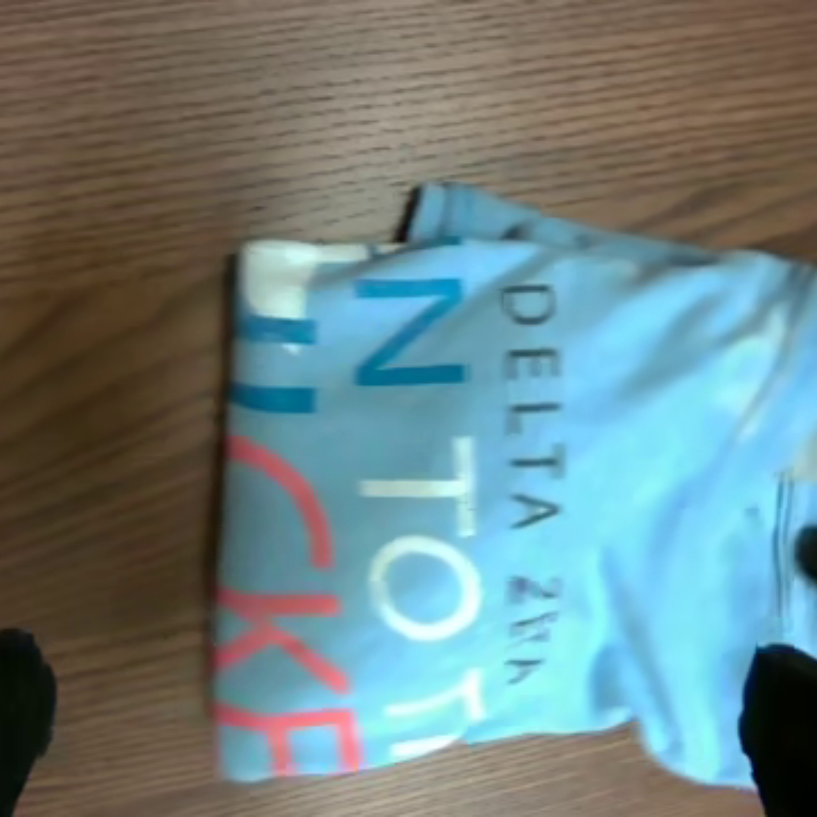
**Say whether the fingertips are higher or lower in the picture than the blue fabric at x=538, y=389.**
The fingertips are lower in the picture.

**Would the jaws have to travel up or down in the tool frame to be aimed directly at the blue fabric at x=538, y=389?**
It's down in the gripper's frame.

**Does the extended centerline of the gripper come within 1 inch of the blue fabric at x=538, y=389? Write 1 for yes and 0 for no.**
0

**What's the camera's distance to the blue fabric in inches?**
Roughly 9.4 inches from the viewpoint.

